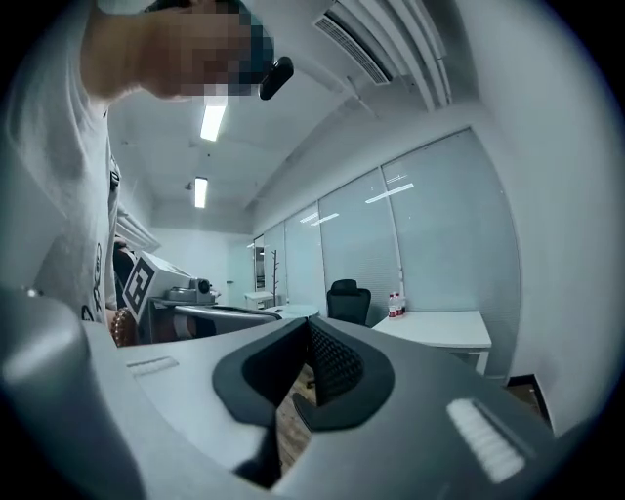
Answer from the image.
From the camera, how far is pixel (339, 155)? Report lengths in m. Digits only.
1.838
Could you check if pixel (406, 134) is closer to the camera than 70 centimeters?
No
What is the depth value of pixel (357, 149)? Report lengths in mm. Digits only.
1605
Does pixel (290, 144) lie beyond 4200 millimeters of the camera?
No
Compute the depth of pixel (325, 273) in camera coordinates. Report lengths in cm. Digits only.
203.0
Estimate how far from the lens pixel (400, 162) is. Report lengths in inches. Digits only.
48.8
